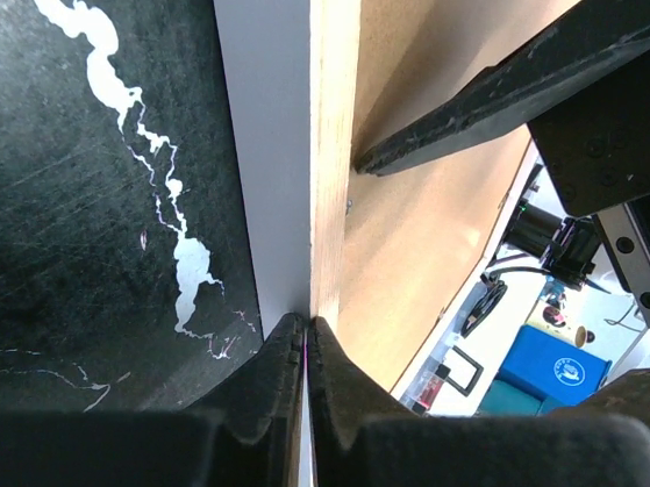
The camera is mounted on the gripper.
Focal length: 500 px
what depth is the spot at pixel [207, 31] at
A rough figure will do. 3 inches.
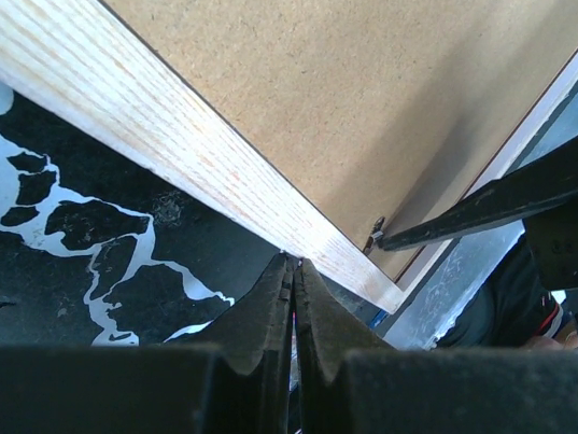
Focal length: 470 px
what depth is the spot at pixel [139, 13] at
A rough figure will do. 3 inches.
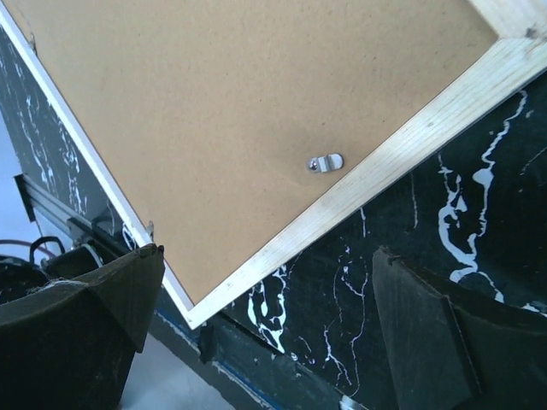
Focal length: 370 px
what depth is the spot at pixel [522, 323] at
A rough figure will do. 3 inches.
